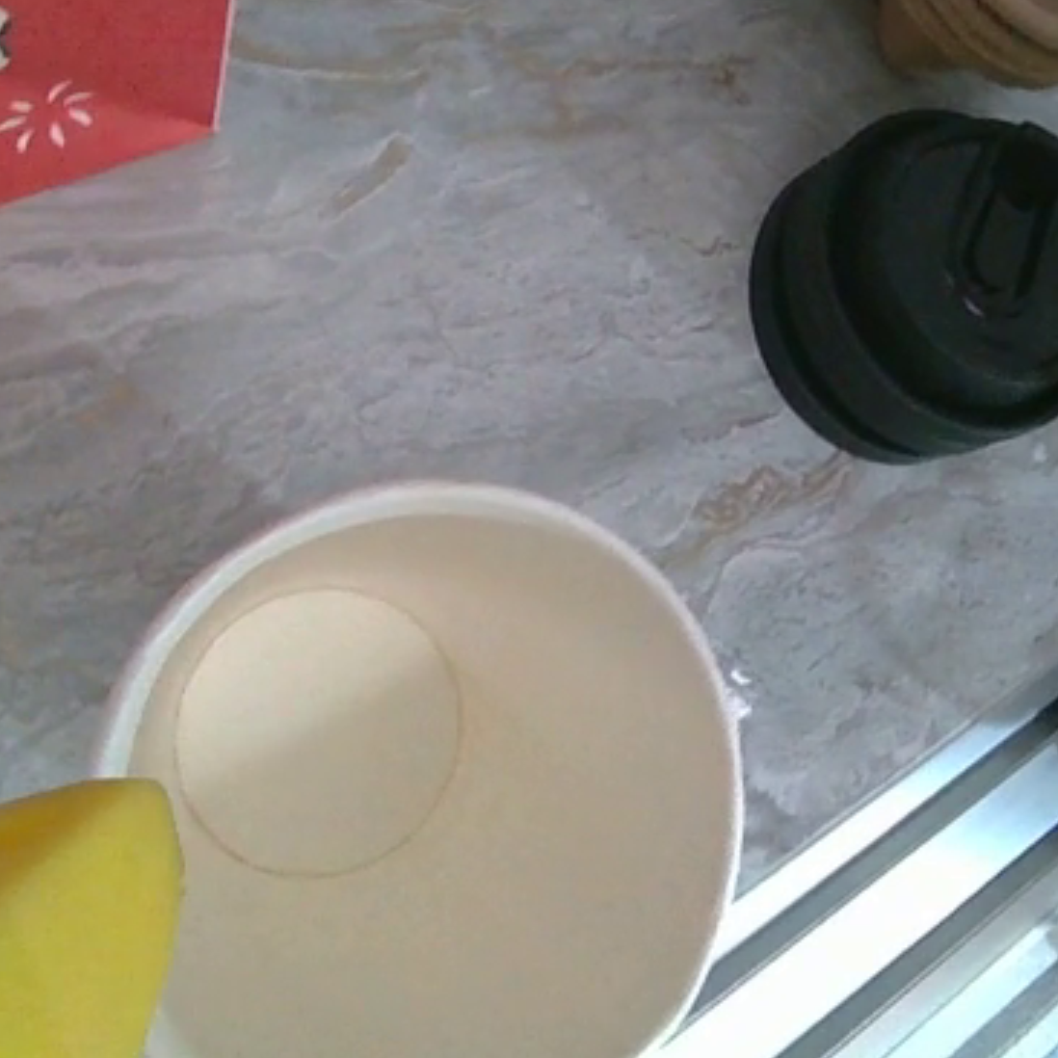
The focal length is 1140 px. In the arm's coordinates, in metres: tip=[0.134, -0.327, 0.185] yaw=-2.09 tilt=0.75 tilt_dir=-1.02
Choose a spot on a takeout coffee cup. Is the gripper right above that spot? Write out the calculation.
Takeout coffee cup: pixel (432, 721)
Going straight down, the gripper lands at: (303, 719)
Gap right in the picture ≈ 0.029 m
Gap up in the picture ≈ -0.001 m
Picture right, in the arm's axes = (cos(yaw), sin(yaw)) = (cos(-2.09), sin(-2.09)) = (-0.496, -0.868)
Picture up, in the arm's axes = (-sin(yaw), cos(yaw)) = (0.868, -0.496)
Move = gap right · picture right + gap up · picture up = 0.029 · (-0.496, -0.868) + (-0.001) · (0.868, -0.496) = (-0.015, -0.025) m
Goal = tip + move = (0.134, -0.327) + (-0.015, -0.025) = (0.119, -0.352) m
Distance to move = √((-0.015)² + (-0.025)²) = 0.029 m
Lined up (within 0.02 m)? 0.029 ≥ 0.02, so no
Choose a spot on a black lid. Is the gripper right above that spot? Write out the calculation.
Black lid: pixel (932, 264)
Going straight down, the gripper lands at: (303, 719)
Gap right in the picture ≈ 0.137 m
Gap up in the picture ≈ 0.107 m
Picture right, in the arm's axes = (cos(yaw), sin(yaw)) = (cos(-2.09), sin(-2.09)) = (-0.496, -0.868)
Picture up, in the arm's axes = (-sin(yaw), cos(yaw)) = (0.868, -0.496)
Move = gap right · picture right + gap up · picture up = 0.137 · (-0.496, -0.868) + 0.107 · (0.868, -0.496) = (0.025, -0.172) m
Goal = tip + move = (0.134, -0.327) + (0.025, -0.172) = (0.159, -0.499) m
Distance to move = √(0.025² + (-0.172)²) = 0.174 m
Lined up (within 0.02 m)? 0.174 ≥ 0.02, so no
